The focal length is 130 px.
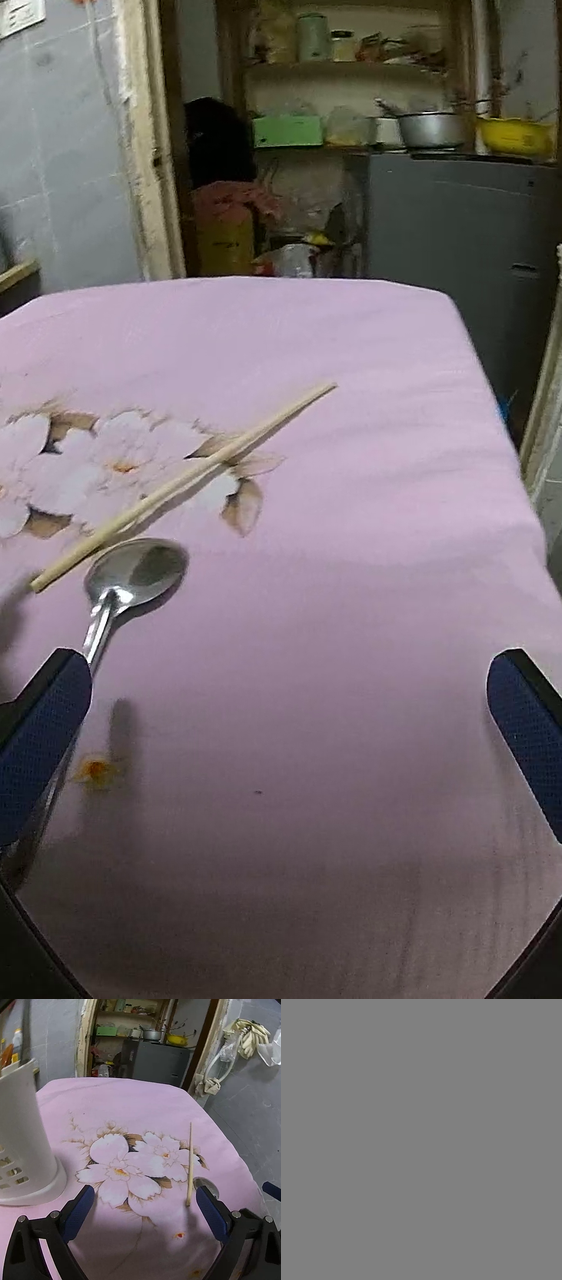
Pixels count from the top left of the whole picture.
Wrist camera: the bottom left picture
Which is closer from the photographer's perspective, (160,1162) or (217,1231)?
(217,1231)

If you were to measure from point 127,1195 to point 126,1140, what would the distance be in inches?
3.23

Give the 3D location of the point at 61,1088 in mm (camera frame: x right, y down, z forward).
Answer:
(-199, -133, 279)

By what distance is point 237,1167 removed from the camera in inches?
7.94

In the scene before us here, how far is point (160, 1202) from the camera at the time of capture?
13.1 centimetres

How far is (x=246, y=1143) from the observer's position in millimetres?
566

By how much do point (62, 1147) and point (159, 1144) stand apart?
14.3 cm

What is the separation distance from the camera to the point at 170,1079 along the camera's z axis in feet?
3.65

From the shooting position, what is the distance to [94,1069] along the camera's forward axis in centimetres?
132.4

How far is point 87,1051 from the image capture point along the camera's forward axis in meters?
0.53

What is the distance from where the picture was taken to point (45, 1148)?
0.09 metres

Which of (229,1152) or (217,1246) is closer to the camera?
(217,1246)

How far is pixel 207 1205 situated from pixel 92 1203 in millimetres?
100

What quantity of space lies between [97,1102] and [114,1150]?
0.429 feet

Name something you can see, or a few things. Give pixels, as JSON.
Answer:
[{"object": "white slotted plastic utensil holder", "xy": [11, 1150]}]

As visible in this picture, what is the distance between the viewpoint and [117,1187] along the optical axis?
0.452 ft

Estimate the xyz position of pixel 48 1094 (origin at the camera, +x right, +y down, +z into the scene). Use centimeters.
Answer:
(-22.1, -11.3, 25.1)
